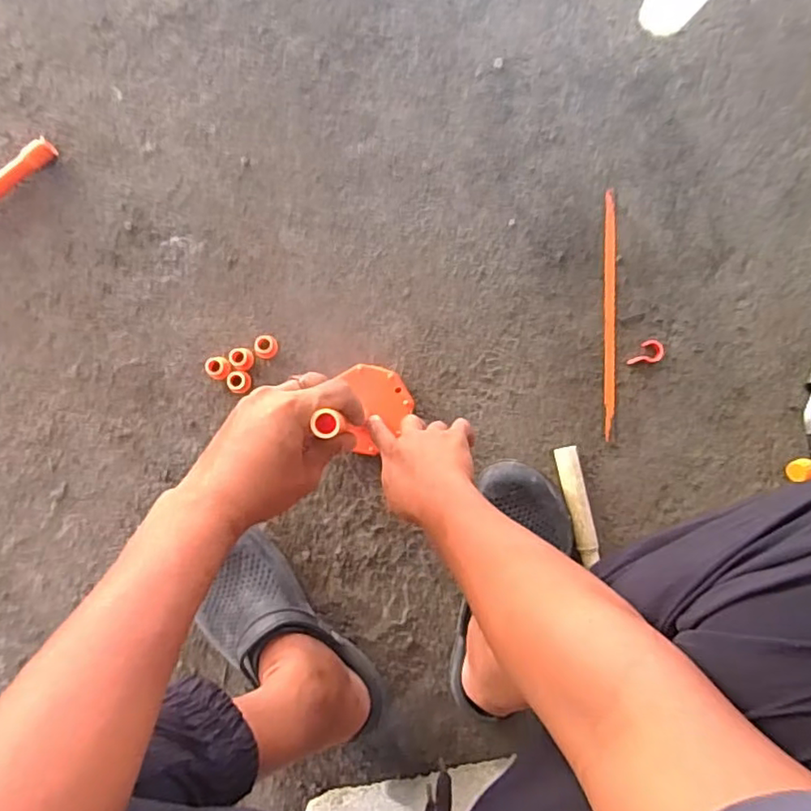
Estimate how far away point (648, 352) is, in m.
0.709
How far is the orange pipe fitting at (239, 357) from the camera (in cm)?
71.3
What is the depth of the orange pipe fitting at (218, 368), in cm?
71.4
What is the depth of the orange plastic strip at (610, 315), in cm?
71.5
